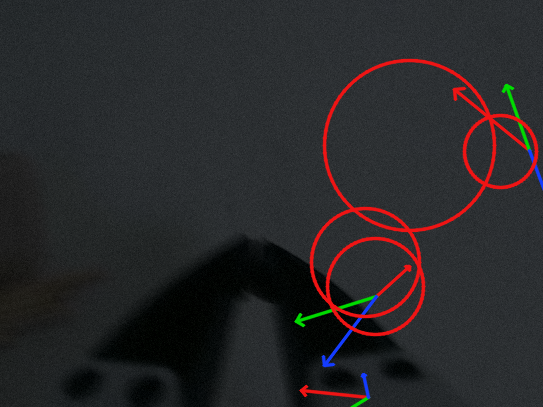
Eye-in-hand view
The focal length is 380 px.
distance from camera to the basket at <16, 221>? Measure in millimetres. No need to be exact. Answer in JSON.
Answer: {"result_mm": 195}
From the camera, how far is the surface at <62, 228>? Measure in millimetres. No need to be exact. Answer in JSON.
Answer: {"result_mm": 209}
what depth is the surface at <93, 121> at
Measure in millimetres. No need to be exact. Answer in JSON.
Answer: {"result_mm": 217}
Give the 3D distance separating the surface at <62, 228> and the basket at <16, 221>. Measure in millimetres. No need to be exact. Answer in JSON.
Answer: {"result_mm": 22}
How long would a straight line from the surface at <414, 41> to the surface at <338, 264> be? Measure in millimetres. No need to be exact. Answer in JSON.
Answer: {"result_mm": 128}
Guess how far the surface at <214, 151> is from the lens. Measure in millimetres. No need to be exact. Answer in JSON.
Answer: {"result_mm": 210}
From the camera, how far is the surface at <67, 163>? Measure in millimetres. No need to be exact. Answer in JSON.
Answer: {"result_mm": 214}
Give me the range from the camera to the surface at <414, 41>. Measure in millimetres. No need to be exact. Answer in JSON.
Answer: {"result_mm": 212}
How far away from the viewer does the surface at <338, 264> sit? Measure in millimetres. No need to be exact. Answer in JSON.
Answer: {"result_mm": 198}
